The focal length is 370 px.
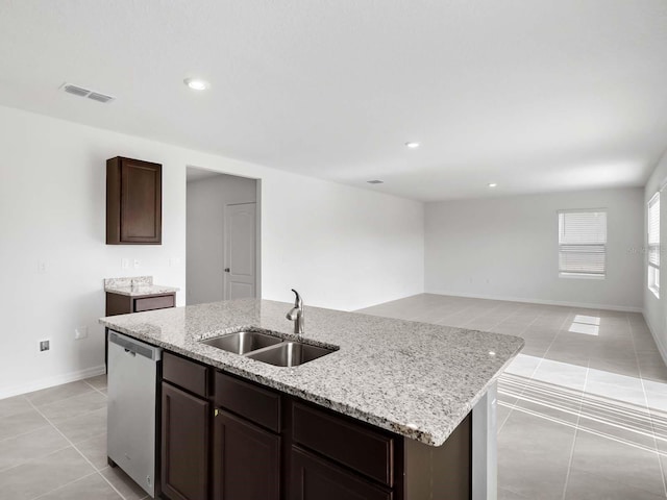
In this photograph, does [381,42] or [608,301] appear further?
[608,301]

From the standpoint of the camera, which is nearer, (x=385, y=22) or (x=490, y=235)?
(x=385, y=22)

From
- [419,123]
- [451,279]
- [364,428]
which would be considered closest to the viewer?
[364,428]

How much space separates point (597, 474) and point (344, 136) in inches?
142

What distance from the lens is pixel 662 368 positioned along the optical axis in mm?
4164

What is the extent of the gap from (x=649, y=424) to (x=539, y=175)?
457cm

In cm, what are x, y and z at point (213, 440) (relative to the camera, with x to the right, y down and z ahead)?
(-54, 85, 165)

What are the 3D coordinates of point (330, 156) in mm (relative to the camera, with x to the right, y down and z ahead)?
(-36, -1279, 5086)

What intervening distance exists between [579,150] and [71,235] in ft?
19.6

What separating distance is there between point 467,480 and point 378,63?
8.04 ft

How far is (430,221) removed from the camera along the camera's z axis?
1046cm

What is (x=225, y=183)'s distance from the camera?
652 cm

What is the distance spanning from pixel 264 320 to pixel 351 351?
0.81 meters

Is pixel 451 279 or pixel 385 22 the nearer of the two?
pixel 385 22

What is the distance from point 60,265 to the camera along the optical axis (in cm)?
369

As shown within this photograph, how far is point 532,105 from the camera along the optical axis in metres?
3.25

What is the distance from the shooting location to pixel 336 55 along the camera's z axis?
95.5 inches

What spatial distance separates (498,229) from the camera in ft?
30.7

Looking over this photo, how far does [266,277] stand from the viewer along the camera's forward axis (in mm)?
5711

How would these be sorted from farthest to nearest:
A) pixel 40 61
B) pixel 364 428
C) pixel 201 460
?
pixel 40 61 → pixel 201 460 → pixel 364 428

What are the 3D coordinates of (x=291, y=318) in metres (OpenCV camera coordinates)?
(-0.23, 0.37, 2.00)

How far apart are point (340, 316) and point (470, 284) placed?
8164mm

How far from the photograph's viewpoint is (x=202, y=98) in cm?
312
